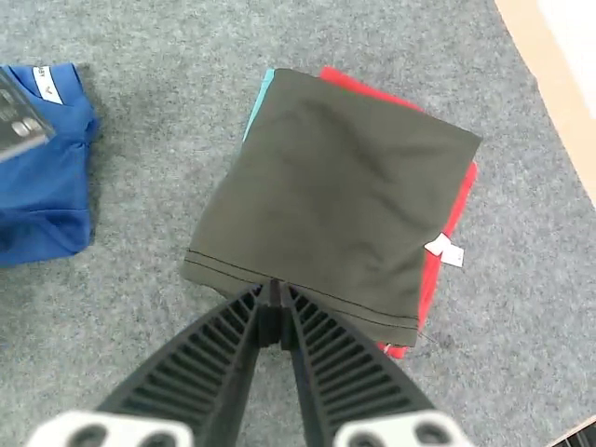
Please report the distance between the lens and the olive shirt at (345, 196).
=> 0.287 m
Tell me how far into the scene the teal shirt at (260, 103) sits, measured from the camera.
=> 0.319 m
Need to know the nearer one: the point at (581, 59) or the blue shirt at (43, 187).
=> The blue shirt at (43, 187)
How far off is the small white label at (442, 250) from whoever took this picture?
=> 0.291 m
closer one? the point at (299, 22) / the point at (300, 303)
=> The point at (300, 303)
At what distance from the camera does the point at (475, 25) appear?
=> 0.422 m
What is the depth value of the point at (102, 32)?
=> 0.341 m
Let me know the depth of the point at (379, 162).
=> 0.292 m
